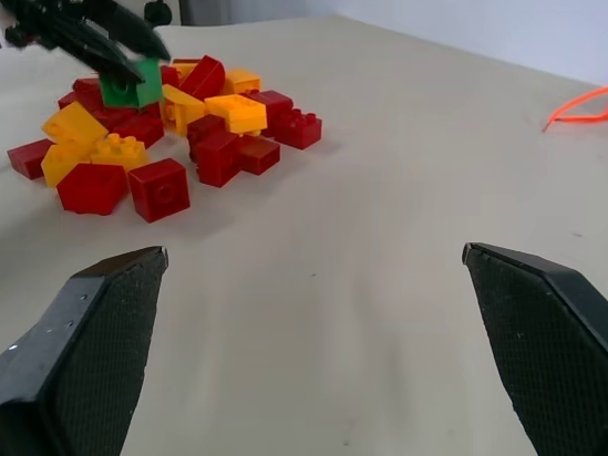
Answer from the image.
**Compared with the surface at (320, 321), is the surface at (584, 384) closer to the camera? Answer yes or no.**
yes

**How far from the camera would you say the surface at (176, 69) is, in centimeters? Reply in plain English.**
Around 38.2 centimeters.

**Quick one: depth of the surface at (258, 84), in centimeters? Reply in plain English.**
About 40.7 centimeters from the camera.

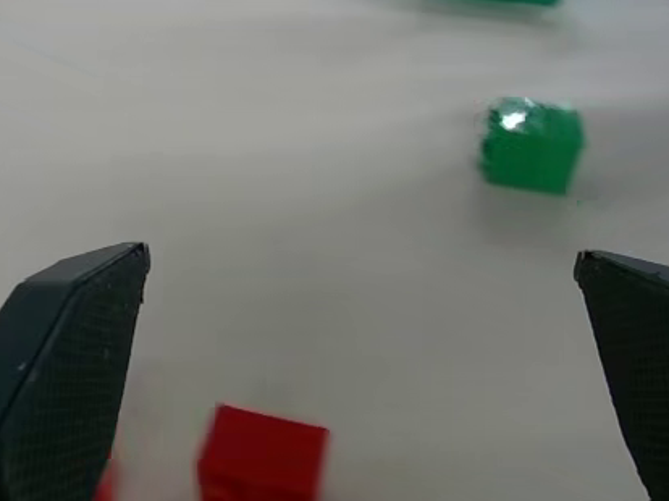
**Compared with the surface at (509, 149), is the surface at (89, 320) closer to the camera? Answer yes or no.**
yes

**How far from the camera would you say the surface at (141, 252) is, in centimeters? Reply in plain English.**
Around 10.1 centimeters.

**Quick one: depth of the surface at (622, 261), in centimeters? Reply in plain English.**
About 9.4 centimeters from the camera.

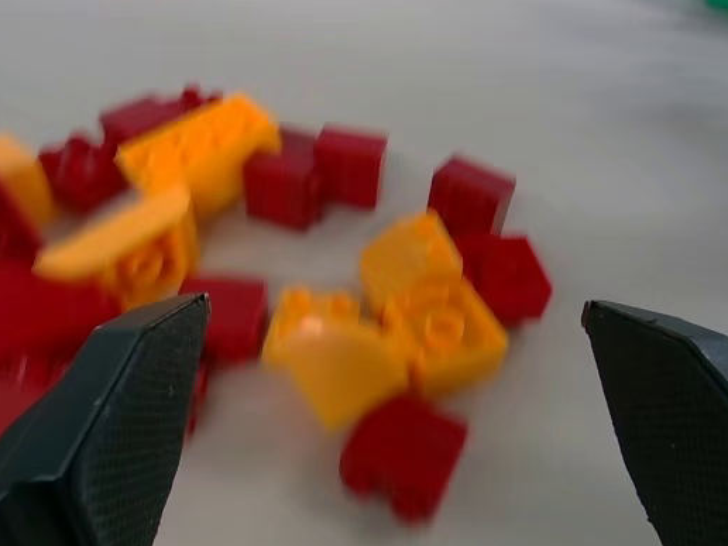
**Compared with the surface at (481, 280), is the surface at (140, 425) closer to the camera? Answer yes or no.**
yes

**How far from the camera would you say the surface at (428, 344) is, in centimeters? Reply in plain English.**
Around 17.1 centimeters.

**Quick one: depth of the surface at (210, 105), in centimeters? Reply in plain English.**
About 26.8 centimeters from the camera.

